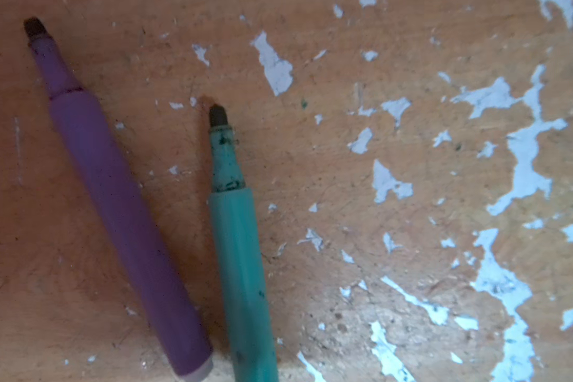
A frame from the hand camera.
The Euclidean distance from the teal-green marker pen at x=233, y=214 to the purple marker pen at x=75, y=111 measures 0.06 m.
